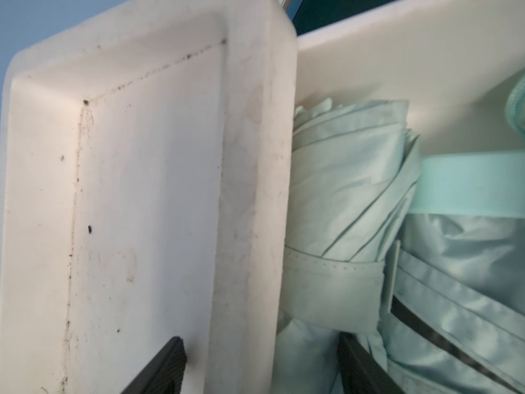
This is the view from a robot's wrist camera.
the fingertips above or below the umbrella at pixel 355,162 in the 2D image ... below
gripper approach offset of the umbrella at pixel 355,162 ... 20 millimetres
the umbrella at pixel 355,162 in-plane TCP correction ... right 35 millimetres; up 65 millimetres
